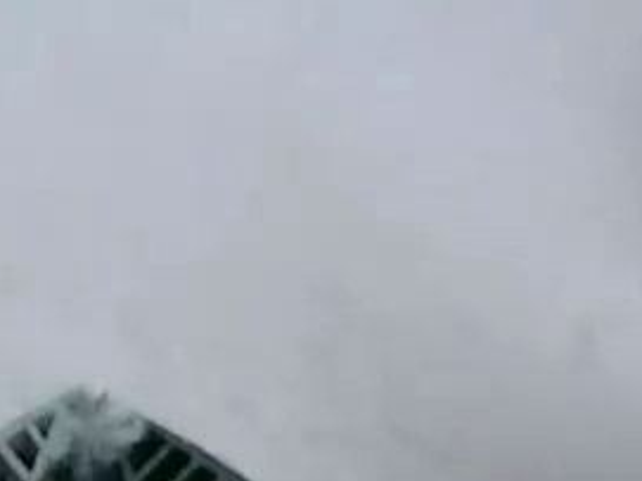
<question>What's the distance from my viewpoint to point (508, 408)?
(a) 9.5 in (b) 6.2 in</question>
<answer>a</answer>
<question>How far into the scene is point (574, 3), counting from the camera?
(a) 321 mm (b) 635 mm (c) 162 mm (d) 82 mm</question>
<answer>a</answer>
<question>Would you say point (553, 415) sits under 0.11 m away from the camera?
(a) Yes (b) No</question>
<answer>b</answer>
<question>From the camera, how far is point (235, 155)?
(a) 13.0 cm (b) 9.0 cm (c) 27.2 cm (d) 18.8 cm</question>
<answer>c</answer>
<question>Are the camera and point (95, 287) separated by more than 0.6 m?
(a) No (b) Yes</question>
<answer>a</answer>
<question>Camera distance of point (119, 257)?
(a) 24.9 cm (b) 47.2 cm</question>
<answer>a</answer>
